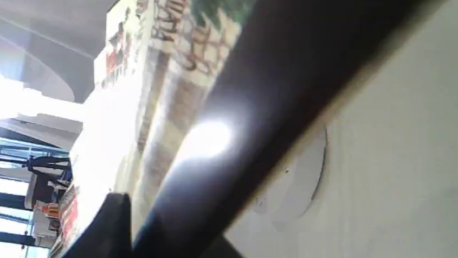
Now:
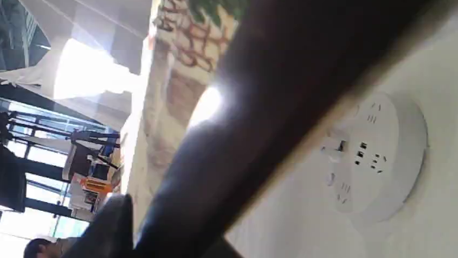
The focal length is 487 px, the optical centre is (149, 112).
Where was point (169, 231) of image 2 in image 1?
on the gripper
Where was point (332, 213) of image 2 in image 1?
[257, 216]
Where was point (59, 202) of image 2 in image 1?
[27, 232]
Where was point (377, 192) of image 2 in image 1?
[286, 191]
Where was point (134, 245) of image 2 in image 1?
on the gripper
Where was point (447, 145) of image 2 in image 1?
[340, 143]
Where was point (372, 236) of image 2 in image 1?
[289, 234]
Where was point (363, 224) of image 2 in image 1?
[281, 224]
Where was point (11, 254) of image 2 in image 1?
out of view
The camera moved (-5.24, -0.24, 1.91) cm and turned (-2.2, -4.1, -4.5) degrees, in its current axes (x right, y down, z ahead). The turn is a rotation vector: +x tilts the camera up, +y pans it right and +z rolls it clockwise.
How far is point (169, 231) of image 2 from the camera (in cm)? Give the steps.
Match in image 1: it moves with the camera, so can't triangulate
Estimated depth ≈ 8.4 cm
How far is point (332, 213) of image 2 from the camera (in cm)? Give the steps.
Match in image 1: (257, 216)
Lens distortion: small
Without the rotation = (257, 216) rotated by (2.2, 4.1, 4.5) degrees = (285, 208)
Disparity in x = 285 − 332 = -47 px
Pixels from centre = 285 − 149 = 136 px
Depth = (focal length × move right − pixels from centre × move ahead) ÷ disparity = (487 × (-5.24) − 136 × 1.91) ÷ (-47) = (-2551.88 − 259.76) ÷ (-47) = -2811.64 ÷ (-47) = 59.8 cm
